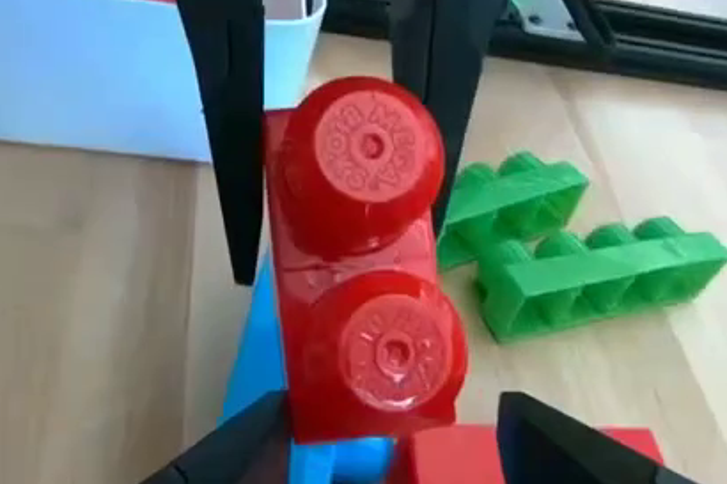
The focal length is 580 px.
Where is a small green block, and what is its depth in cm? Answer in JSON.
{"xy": [642, 268], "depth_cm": 25.7}
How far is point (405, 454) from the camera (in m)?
0.189
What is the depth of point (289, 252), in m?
0.098
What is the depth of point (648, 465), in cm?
7.4
